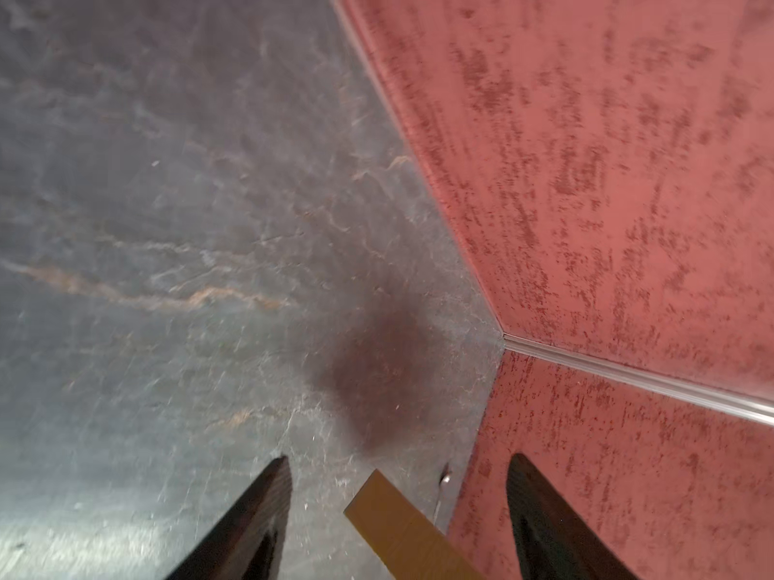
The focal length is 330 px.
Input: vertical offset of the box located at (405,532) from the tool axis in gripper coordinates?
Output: Down 7.0 in.
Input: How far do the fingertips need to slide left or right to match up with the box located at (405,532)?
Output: Right 0.3 in.
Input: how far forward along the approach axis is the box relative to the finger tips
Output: 3.2 in.
